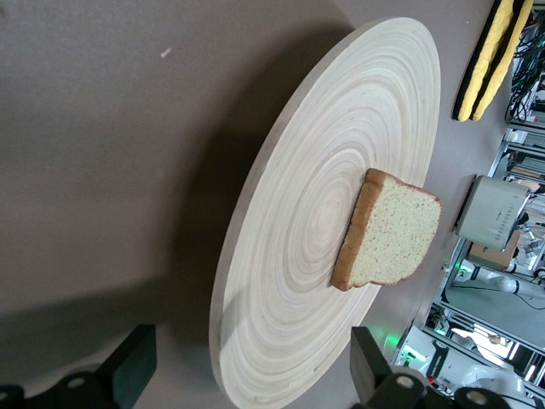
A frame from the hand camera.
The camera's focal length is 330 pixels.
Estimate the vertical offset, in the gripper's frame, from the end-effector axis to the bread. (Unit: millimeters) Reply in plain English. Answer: Jog 25 millimetres up.
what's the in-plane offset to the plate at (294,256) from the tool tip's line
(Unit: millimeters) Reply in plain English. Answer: Shift 25 millimetres to the right and 19 millimetres up.
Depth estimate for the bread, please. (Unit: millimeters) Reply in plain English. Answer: Estimated at 329 millimetres.
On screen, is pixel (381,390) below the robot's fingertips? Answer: Yes.
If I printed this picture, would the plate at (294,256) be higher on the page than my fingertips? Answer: Yes.
